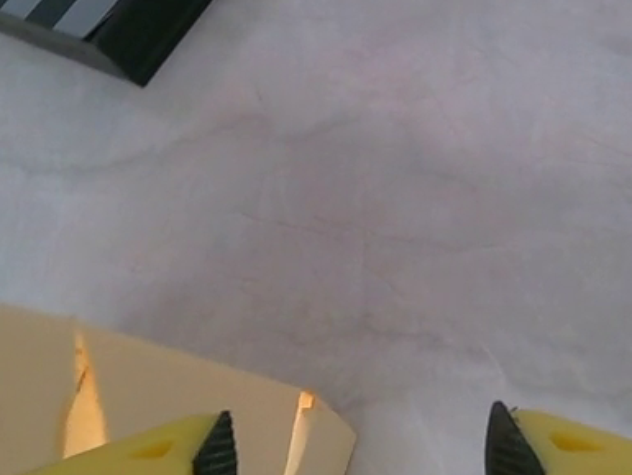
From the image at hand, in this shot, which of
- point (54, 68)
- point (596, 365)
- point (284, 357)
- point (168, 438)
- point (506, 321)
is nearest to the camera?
point (168, 438)

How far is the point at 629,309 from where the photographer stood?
0.223m

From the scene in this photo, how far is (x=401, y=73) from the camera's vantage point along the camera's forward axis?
0.321m

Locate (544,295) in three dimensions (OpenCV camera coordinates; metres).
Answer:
(0.086, 0.021, 0.239)

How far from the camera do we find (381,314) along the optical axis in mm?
266

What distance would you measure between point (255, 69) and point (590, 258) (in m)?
0.220

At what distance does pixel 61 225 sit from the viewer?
38.4cm

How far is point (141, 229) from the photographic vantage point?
353 mm

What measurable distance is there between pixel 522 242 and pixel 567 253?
0.70 inches

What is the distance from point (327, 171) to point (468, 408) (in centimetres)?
13.3

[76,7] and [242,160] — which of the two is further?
[76,7]

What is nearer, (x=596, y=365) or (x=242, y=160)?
(x=596, y=365)

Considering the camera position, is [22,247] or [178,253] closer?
[178,253]

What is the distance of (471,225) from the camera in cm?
26.5

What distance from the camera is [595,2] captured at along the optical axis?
0.288 meters

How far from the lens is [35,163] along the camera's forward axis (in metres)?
0.426

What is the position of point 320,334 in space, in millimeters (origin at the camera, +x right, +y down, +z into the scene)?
(2, 40, 275)

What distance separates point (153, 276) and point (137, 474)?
0.874 ft

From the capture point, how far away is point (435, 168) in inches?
11.26

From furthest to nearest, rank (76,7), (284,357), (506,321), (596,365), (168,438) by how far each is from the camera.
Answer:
(76,7) > (284,357) > (506,321) > (596,365) > (168,438)

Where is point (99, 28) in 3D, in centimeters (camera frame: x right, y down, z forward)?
(-13.0, -12.6, 38.8)

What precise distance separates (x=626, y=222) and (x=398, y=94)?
12.8cm

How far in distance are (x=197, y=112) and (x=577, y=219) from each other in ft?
0.737
